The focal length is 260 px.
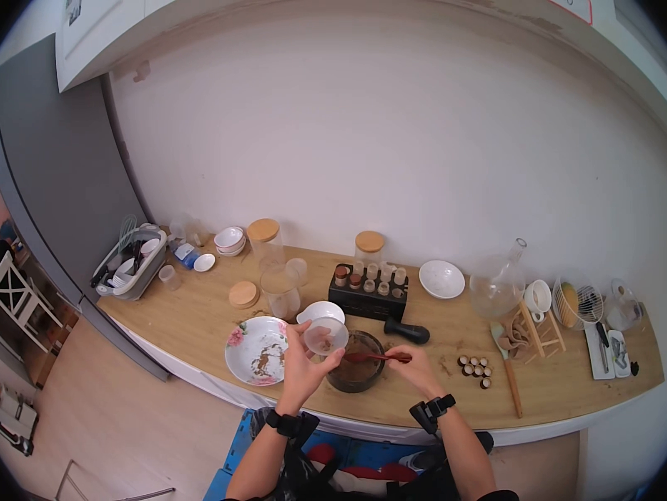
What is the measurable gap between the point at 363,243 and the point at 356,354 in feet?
1.050

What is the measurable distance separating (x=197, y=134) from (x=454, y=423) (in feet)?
3.374

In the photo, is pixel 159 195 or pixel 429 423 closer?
pixel 429 423

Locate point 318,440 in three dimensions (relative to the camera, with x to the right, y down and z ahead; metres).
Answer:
(-0.068, 0.852, 0.923)

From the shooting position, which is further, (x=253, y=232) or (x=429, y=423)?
(x=253, y=232)

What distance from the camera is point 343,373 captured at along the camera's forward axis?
0.509 m

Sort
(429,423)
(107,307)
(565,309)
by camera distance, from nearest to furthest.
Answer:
(429,423), (565,309), (107,307)

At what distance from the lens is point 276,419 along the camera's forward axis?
0.317 meters

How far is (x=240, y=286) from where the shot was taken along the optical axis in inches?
30.05

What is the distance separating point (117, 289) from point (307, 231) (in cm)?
70.7

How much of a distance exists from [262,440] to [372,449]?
0.845m

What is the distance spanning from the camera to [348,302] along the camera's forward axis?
694mm

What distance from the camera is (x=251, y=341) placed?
2.114ft

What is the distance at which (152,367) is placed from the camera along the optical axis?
3.530ft

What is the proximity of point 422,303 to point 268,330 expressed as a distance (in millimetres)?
458

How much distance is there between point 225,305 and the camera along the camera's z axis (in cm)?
74.3

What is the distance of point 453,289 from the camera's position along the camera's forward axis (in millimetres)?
724

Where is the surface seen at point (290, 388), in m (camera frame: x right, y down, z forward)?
(-0.068, 0.214, 0.355)

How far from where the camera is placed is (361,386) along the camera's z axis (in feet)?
1.657

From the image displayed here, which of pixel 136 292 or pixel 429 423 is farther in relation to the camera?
pixel 136 292

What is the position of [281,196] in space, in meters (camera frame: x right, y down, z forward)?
(-0.174, -0.179, 0.829)

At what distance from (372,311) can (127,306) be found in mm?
897

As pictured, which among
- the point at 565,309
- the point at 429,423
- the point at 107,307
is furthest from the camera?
the point at 107,307
